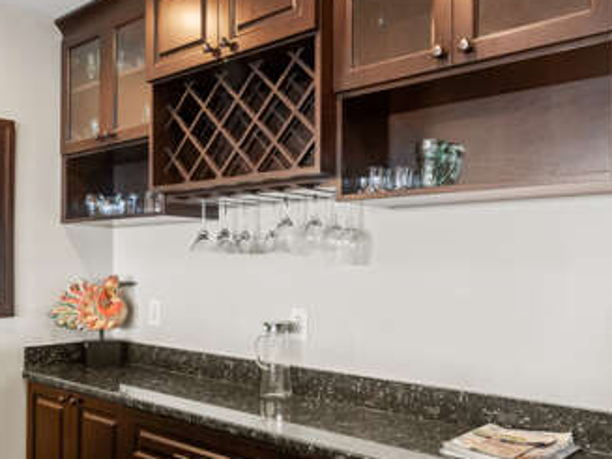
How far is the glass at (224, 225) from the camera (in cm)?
196.6
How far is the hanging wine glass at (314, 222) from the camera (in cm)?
181.9
